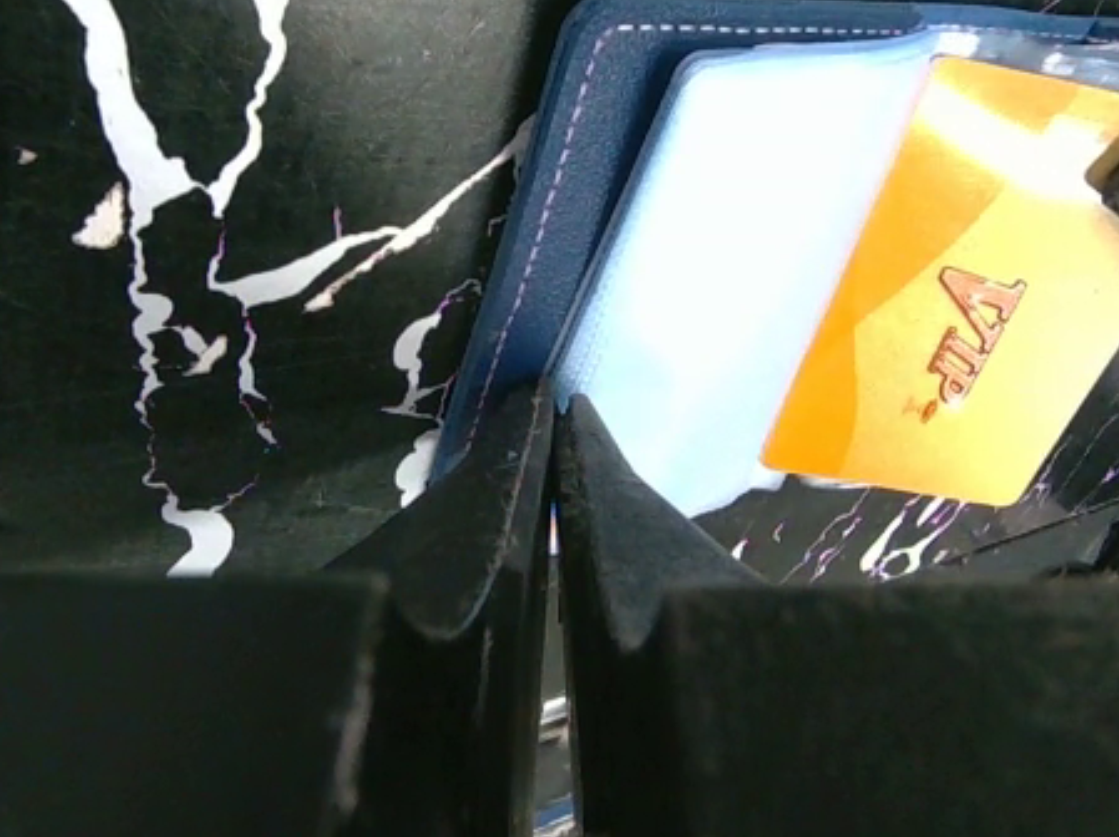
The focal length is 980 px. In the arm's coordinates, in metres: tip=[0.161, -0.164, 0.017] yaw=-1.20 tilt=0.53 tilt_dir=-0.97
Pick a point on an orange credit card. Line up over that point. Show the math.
Orange credit card: pixel (993, 287)
Where the gripper would land: (537, 386)
Offset right in the picture ~ 0.077 m
Offset up in the picture ~ 0.000 m
Picture right, in the arm's axes = (cos(yaw), sin(yaw)) = (cos(-1.20), sin(-1.20)) = (0.362, -0.932)
Picture up, in the arm's axes = (-sin(yaw), cos(yaw)) = (0.932, 0.362)
Move = offset right * picture right + offset up * picture up = 0.077 * (0.362, -0.932) + 0.000 * (0.932, 0.362) = (0.028, -0.072) m
Target = tip + move = (0.161, -0.164) + (0.028, -0.072) = (0.189, -0.236) m
Length of the move = sqrt(0.028**2 + (-0.072)**2) = 0.077 m
Lined up before the move (within 0.02 m)? 0.077 >= 0.02, so no
